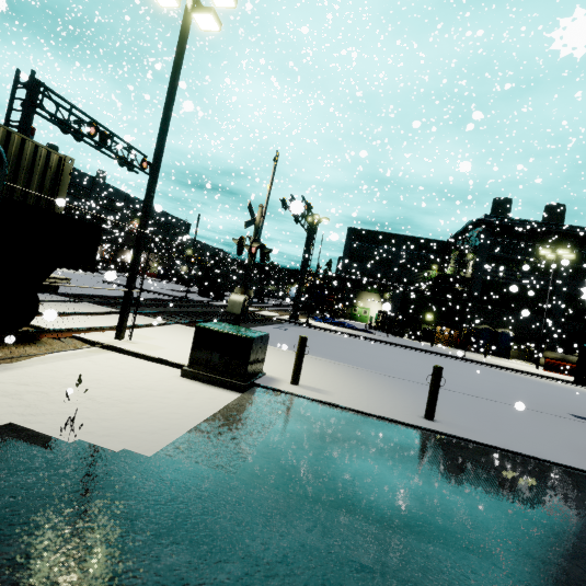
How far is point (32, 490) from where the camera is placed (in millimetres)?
932

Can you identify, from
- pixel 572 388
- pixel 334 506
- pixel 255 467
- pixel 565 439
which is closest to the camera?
pixel 334 506

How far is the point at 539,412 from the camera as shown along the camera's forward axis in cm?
1106

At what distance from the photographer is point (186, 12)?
30.8 feet

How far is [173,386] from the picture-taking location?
22.9 feet

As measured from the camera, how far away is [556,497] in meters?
5.20

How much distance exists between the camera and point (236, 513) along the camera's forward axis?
142 cm

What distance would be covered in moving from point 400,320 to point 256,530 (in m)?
41.2

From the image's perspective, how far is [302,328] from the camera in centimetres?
2716

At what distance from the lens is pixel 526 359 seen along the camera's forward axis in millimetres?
37362

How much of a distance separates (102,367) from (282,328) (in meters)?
17.0

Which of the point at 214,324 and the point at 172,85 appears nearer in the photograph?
the point at 214,324

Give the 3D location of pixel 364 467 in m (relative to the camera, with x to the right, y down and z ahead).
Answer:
(0.98, 2.40, 4.92)

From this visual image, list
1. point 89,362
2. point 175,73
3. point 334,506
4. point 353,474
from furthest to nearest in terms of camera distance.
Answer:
point 175,73 > point 89,362 > point 353,474 > point 334,506

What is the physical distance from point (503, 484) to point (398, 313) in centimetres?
3590

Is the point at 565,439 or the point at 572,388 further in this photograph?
the point at 572,388

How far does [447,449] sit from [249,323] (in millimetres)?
16428

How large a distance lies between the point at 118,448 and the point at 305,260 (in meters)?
26.6

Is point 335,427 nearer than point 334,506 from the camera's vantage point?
No

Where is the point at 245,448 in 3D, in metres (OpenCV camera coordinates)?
(-0.63, 2.08, 4.76)

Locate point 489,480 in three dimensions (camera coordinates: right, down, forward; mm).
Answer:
(2917, 2787, 5327)

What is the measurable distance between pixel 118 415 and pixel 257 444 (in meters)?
2.09

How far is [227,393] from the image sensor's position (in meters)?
7.18
